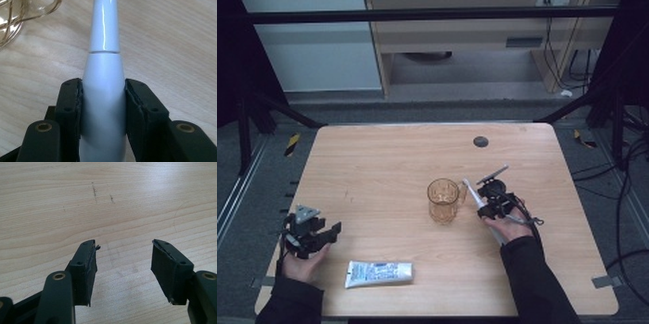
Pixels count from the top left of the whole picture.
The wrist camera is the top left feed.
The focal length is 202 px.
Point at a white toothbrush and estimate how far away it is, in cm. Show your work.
Location: (103, 59)
Edges: (82, 82), (124, 82)
Size in the image = 124 - 82 = 42 px
Actual size ≈ 1.9 cm
Distance = focal length × actual size / size in the image = 202 × 1.9 / 42 = 9.1 cm
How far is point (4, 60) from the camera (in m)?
0.136
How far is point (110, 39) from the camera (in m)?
0.092
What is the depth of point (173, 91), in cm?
13.1
